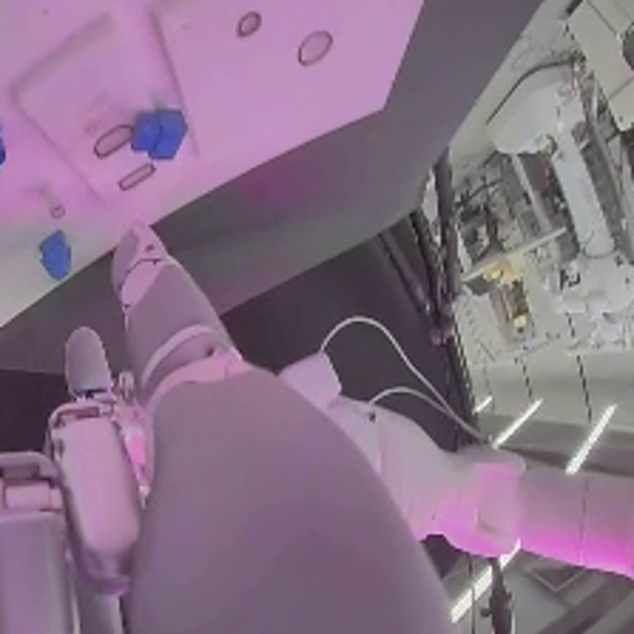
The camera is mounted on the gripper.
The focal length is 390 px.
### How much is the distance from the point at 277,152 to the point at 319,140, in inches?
They're about 1.7in apart.

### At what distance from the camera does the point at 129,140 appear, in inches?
Its depth is about 7.6in.

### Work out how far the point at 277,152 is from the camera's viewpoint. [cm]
Looks like 30.7cm.

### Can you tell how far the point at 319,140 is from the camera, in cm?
I'd estimate 32.9cm.

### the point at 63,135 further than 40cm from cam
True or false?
false

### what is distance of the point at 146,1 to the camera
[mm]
Looks like 139mm.

